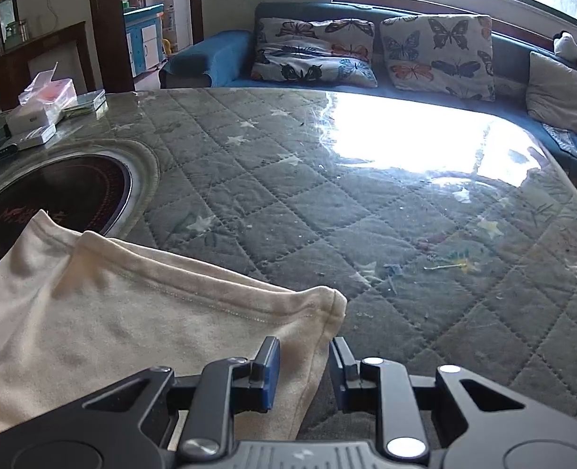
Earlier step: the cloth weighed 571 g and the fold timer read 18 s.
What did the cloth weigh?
571 g

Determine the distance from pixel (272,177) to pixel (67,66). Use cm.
269.7

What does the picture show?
A cream cloth lies on a grey table with a diamond and star pattern, with black gripper fingers in front and a blue sofa with butterfly cushions behind.

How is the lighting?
Daylight, with bright glare on the table

